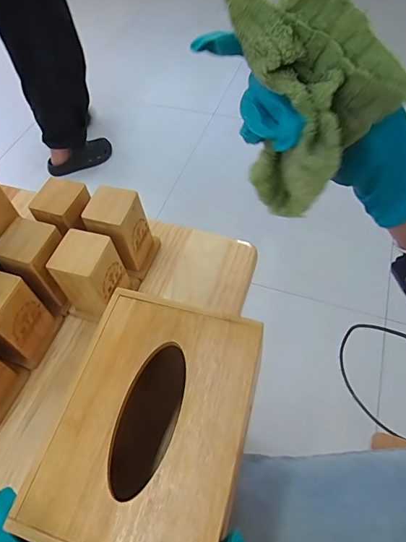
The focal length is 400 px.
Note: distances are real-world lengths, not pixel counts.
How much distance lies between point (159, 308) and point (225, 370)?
6.7cm

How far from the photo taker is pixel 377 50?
204mm

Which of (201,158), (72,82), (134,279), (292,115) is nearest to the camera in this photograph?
(292,115)

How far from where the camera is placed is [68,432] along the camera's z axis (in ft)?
0.89

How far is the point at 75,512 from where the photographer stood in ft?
0.82

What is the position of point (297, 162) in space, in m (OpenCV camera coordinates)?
(0.056, -0.065, 0.231)

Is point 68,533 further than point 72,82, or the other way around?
point 72,82

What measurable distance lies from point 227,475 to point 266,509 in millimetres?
182

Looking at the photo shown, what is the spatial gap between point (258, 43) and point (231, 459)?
24.2 centimetres

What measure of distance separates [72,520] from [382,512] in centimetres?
29.0

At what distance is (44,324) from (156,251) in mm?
133

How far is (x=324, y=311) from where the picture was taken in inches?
47.61

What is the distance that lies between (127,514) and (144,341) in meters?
0.10

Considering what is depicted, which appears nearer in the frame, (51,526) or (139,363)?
(51,526)

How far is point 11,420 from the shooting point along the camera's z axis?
0.36m

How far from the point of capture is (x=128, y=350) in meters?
0.30

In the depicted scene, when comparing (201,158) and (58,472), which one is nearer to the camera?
(58,472)

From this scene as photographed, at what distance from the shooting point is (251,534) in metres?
0.39

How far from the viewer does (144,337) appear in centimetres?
30.0

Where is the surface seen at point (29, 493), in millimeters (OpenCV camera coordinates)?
(-101, 128, 256)

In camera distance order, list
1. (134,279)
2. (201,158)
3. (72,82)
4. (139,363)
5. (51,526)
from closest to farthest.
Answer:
(51,526) < (139,363) < (134,279) < (72,82) < (201,158)

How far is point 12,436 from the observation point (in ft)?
1.17

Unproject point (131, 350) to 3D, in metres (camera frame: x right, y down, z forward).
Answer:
(-0.050, 0.054, 0.296)
